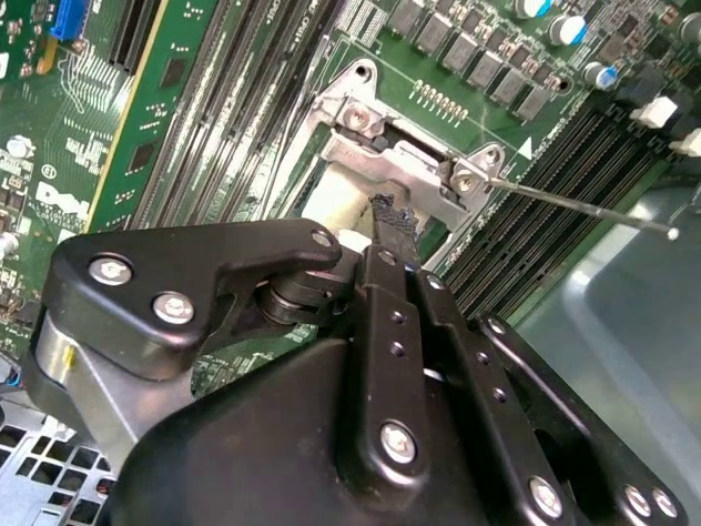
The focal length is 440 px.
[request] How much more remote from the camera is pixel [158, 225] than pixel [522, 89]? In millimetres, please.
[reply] 25 mm
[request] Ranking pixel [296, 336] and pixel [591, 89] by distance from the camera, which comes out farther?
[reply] pixel [296, 336]
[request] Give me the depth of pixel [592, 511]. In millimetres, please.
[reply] 79 mm
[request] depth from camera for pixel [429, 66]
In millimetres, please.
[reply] 145 mm
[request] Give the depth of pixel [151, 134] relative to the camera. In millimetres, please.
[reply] 139 mm
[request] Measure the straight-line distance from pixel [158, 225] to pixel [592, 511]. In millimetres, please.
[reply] 160 mm
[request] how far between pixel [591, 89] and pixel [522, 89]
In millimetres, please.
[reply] 26 mm
